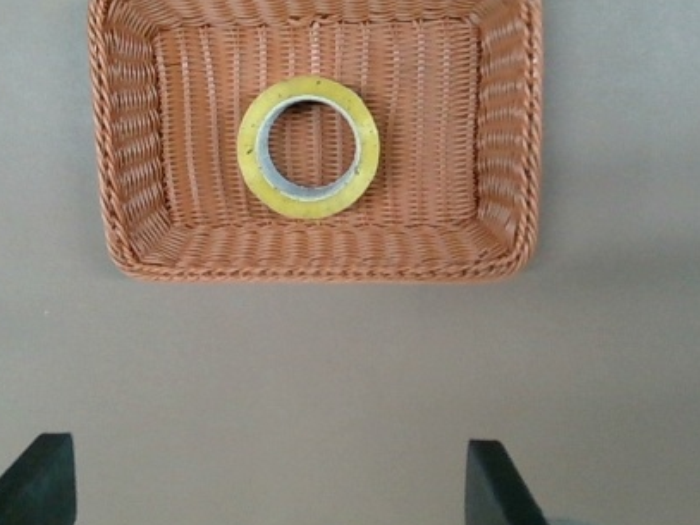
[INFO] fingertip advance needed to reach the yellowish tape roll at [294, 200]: 375 mm
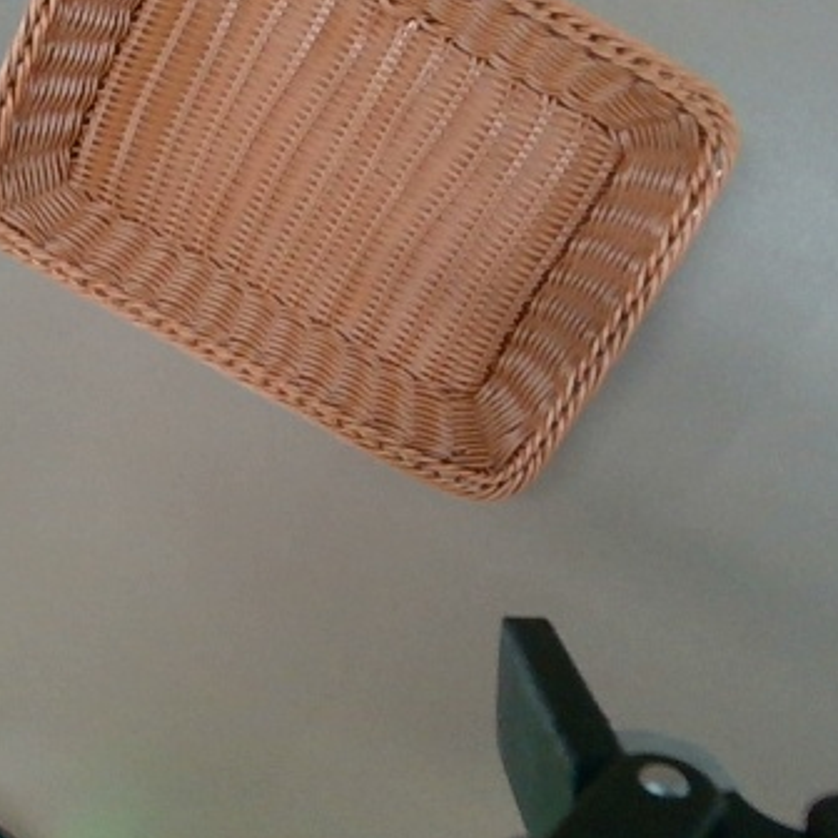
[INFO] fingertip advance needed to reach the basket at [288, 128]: 389 mm
